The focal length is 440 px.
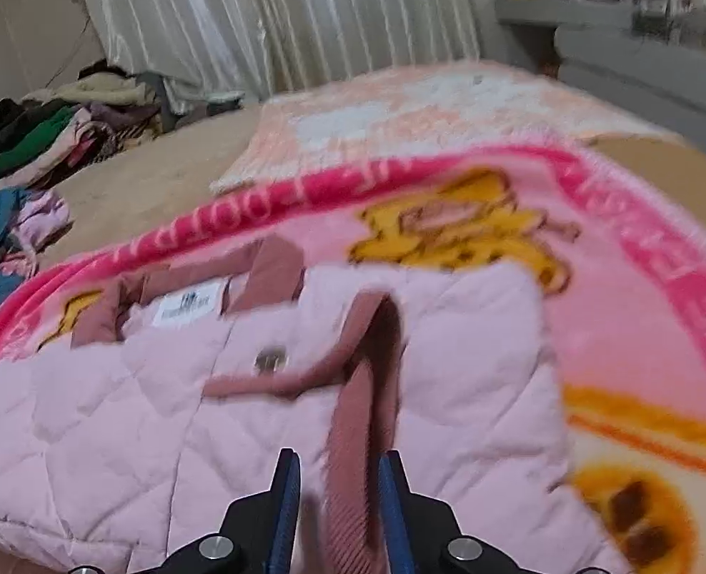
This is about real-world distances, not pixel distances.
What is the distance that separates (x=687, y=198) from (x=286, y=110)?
1.05m

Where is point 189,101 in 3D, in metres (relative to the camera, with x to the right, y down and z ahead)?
(-0.932, -1.114, 2.284)

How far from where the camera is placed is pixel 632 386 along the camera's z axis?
225mm

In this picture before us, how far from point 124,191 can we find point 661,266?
1075 mm

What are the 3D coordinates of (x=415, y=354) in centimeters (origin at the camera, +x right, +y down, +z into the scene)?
(3.1, 3.3, 21.2)

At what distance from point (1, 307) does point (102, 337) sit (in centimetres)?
38.2

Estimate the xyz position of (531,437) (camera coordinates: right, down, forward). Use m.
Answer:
(0.077, 0.062, 0.168)

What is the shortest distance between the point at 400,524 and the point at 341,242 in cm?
37.0

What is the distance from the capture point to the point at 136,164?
3.943ft

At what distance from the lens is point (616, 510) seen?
16.7 centimetres

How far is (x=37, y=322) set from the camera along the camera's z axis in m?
0.49

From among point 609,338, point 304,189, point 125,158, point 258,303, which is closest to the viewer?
point 609,338

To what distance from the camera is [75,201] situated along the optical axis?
3.590 feet

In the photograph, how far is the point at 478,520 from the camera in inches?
5.65

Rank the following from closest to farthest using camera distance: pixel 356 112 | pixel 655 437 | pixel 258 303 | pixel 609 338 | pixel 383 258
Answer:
1. pixel 655 437
2. pixel 609 338
3. pixel 258 303
4. pixel 383 258
5. pixel 356 112

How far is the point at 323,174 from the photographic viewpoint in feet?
1.68

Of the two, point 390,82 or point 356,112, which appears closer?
point 356,112

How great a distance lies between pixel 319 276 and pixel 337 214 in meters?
0.17

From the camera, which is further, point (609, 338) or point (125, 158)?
point (125, 158)

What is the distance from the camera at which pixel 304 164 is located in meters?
0.70

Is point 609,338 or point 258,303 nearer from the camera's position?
point 609,338

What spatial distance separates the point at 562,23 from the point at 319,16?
1.29 m

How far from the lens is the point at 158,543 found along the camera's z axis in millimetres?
133
